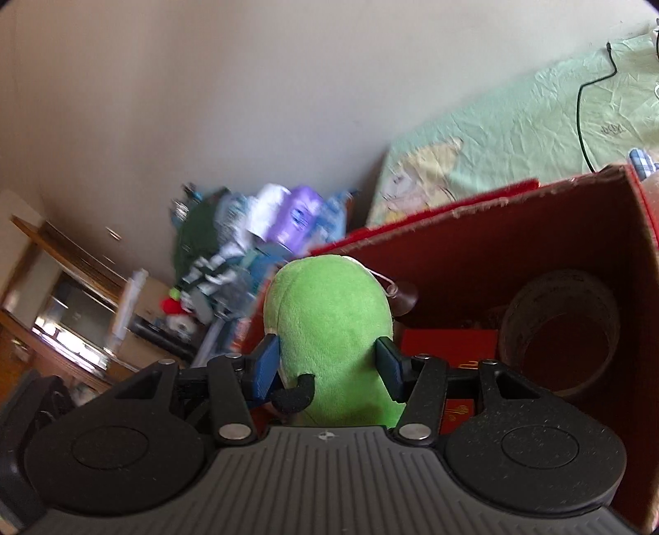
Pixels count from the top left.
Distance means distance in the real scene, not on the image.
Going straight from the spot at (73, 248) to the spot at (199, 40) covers 2.08m.
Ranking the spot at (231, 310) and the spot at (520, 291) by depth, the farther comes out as the spot at (231, 310).
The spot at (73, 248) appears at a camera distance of 1.69m.
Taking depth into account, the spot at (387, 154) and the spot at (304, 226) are 0.22m apart.
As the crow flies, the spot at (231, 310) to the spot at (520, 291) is 0.52m.
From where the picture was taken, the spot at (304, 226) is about 0.62m away.
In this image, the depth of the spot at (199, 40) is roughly 0.44m.
